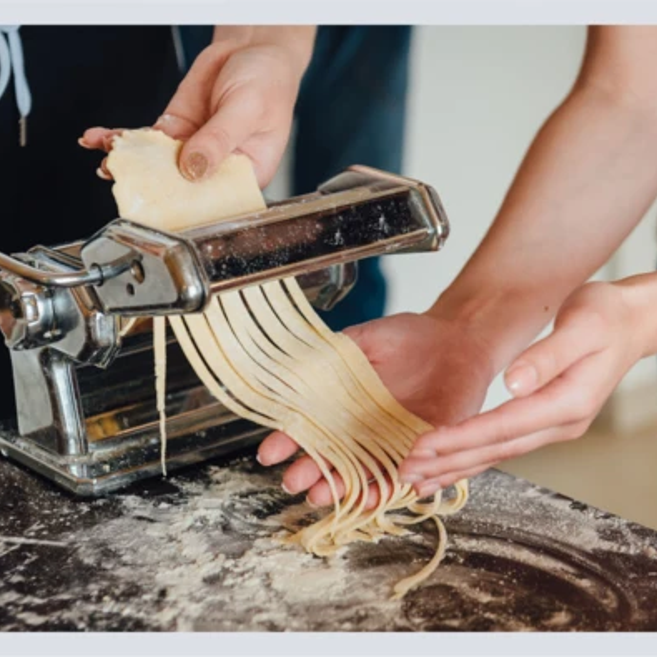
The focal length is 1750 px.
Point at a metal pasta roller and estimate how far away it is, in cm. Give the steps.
Position in the image: (142, 281)
Opposite edges: (12, 356), (446, 227)
Apparent size = sqrt((446 - 12)^2 + (356 - 227)^2) = 453 px
Physical size: about 23.1 cm
Distance = focal length * physical size / apparent size = 1750 * 23.1 / 453 = 89.2 cm
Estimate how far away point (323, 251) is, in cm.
86.6
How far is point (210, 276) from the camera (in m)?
0.825
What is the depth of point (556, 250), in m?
1.013
